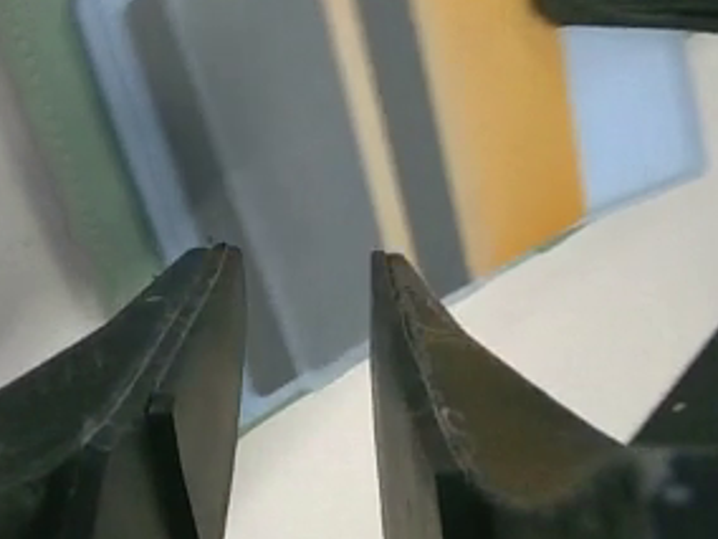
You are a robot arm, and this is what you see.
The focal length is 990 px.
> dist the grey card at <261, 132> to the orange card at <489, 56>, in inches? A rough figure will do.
2 in or so.
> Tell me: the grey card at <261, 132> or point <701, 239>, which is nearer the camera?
The closer one is the grey card at <261, 132>.
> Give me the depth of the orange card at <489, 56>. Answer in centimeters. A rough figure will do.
Somewhere near 21 cm.
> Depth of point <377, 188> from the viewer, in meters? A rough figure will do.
Roughly 0.20 m from the viewpoint.
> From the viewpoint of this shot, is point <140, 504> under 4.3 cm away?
No
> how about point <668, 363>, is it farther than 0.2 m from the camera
Yes
